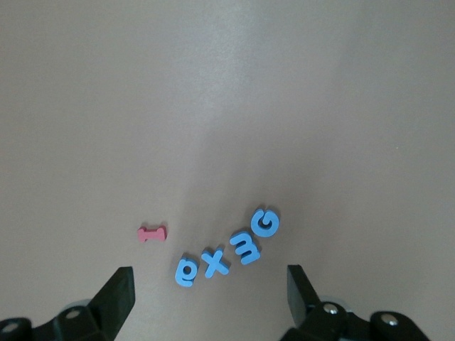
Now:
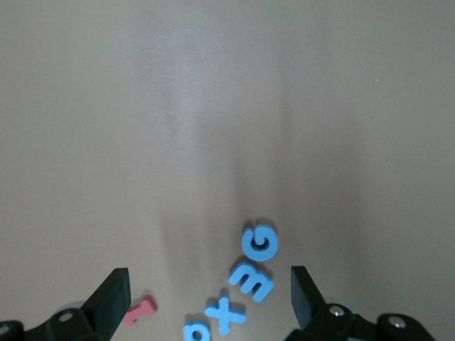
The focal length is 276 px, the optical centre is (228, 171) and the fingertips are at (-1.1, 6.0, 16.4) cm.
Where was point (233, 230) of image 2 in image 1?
[249, 206]
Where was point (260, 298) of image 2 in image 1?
[245, 262]
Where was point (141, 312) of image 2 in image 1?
[155, 235]
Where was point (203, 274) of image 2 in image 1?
[212, 228]
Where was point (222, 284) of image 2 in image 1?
[222, 241]
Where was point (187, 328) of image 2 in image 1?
[182, 261]
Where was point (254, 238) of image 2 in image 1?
[262, 218]
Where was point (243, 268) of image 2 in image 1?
[244, 236]
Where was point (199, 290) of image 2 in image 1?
[202, 239]
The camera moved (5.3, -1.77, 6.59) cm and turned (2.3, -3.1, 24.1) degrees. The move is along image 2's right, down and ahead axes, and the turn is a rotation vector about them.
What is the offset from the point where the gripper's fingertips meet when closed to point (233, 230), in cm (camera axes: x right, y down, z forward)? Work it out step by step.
Same point in image 1: (249, 206)
Lens distortion: small
Corrected for the turn = (249, 206) rotated by (-2.3, 3.1, -24.1) degrees = (279, 202)
Parallax in x = 279 − 233 = 46 px
Pixels from centre = 279 − 228 = 51 px
Depth = (focal length × move right − pixels from centre × move ahead) ÷ parallax = (276 × 5.3 − 51 × 6.59) ÷ 46 = (1462.8 − 336.09) ÷ 46 = 1126.71 ÷ 46 = 24.5 cm
Right of the camera = (x − centre x) × depth ÷ focal length = (233 − 228) × 24.5 ÷ 276 = 0.4 cm
Down from the camera = (y − centre y) × depth ÷ focal length = (230 − 171) × 24.5 ÷ 276 = 5.2 cm
Offset = (right, down, depth) − fingertips = (0.4, 5.2, 24.5) − (-1.1, 6.0, 16.4) = (1.5, -0.8, 8.1) cm
Is that point where the fingertips would close? no
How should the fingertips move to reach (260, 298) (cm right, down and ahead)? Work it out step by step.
Same point in image 1: (245, 262)
Lens distortion: small
Corrected for the turn = (245, 262) rotated by (-2.3, 3.1, -24.1) degrees = (299, 257)
Parallax in y = 257 − 298 = -41 px
Pixels from centre = 257 − 171 = 86 px
Depth = (focal length × move down − pixels from centre × move ahead) ÷ parallax = (276 × (-1.77) − 86 × 6.59) ÷ (-41) = (-488.52 − 566.74) ÷ (-41) = -1055.26 ÷ (-41) = 25.7 cm
Right of the camera = (x − centre x) × depth ÷ focal length = (260 − 228) × 25.7 ÷ 276 = 3.0 cm
Down from the camera = (y − centre y) × depth ÷ focal length = (298 − 171) × 25.7 ÷ 276 = 11.8 cm
Offset = (right, down, depth) − fingertips = (3.0, 11.8, 25.7) − (-1.1, 6.0, 16.4) = (4.1, 5.8, 9.3) cm
Is that point where the fingertips would close? no
